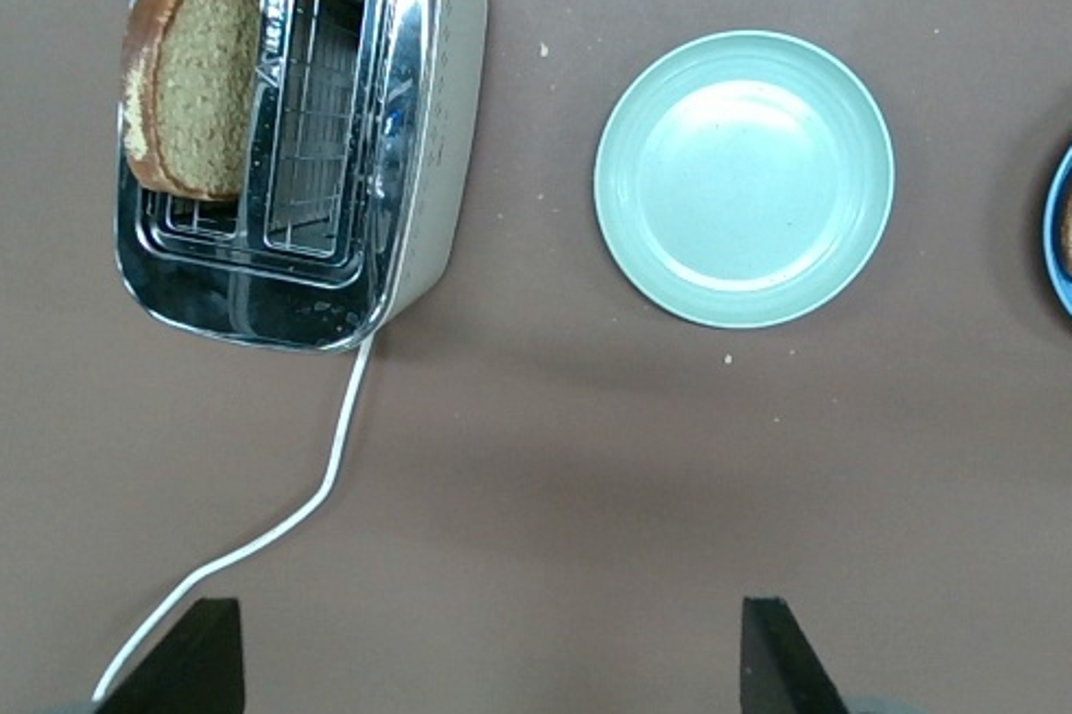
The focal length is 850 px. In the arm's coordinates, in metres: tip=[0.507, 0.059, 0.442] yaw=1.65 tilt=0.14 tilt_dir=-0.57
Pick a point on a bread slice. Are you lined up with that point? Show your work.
Bread slice: at (195, 29)
Spot straight below the gripper: (586, 259)
Error right in the picture: about -0.171 m
Error up in the picture: about 0.142 m
Picture right, in the arm's axes = (cos(yaw), sin(yaw)) = (cos(1.65), sin(1.65)) = (-0.079, 0.997)
Picture up, in the arm's axes = (-sin(yaw), cos(yaw)) = (-0.997, -0.079)
Move = error right * picture right + error up * picture up = -0.171 * (-0.079, 0.997) + 0.142 * (-0.997, -0.079) = (-0.128, -0.182) m
New position = tip + move = (0.507, 0.059) + (-0.128, -0.182) = (0.379, -0.123) m
Distance to move = sqrt((-0.128)^2 + (-0.182)^2) = 0.223 m
Lined up (within 0.02 m)? 0.223 >= 0.02, so no
